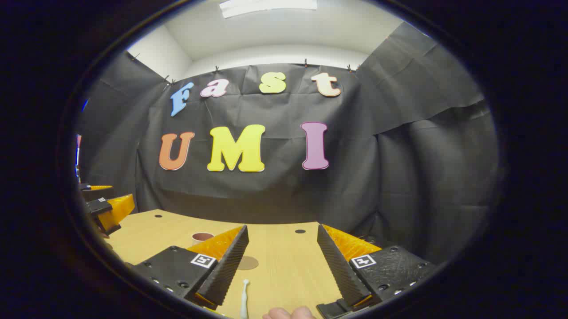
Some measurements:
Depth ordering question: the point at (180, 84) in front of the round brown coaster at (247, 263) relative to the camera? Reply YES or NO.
NO.

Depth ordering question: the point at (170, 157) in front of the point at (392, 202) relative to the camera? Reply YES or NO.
NO.

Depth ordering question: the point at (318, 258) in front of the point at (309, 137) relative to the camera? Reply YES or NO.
YES.

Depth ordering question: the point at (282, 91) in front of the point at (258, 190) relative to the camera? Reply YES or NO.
NO.

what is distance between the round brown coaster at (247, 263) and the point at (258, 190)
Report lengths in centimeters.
48.4 cm.

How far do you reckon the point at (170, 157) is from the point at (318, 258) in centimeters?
111.9 cm.

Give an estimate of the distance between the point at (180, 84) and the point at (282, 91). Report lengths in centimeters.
113.7 cm.

